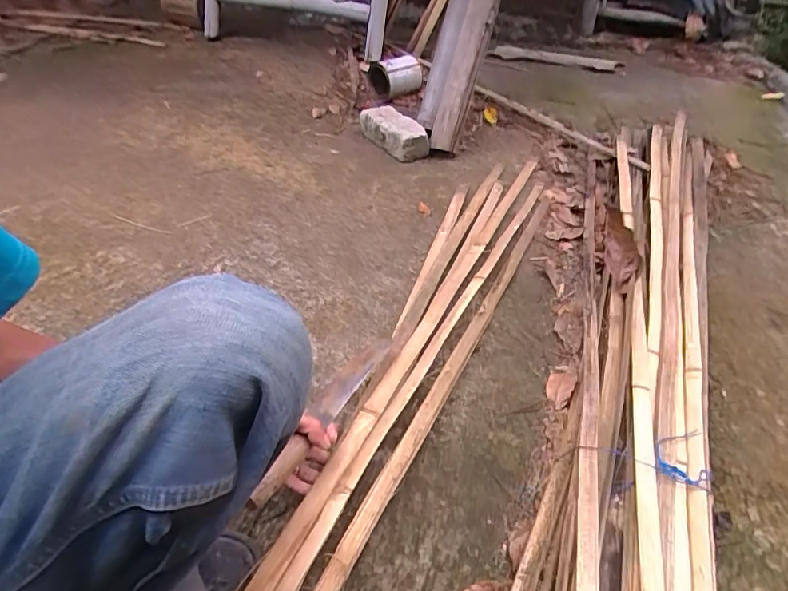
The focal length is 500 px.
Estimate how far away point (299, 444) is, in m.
0.59
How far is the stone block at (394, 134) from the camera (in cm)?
130.7
